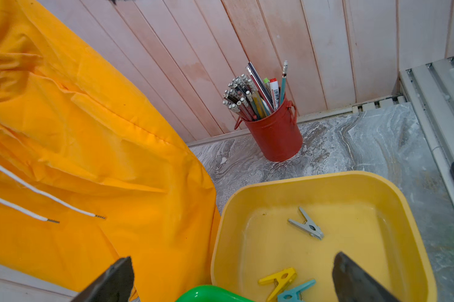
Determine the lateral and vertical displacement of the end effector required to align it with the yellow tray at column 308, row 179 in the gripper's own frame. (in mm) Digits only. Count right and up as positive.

(114, -89)

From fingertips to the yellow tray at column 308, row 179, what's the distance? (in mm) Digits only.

238

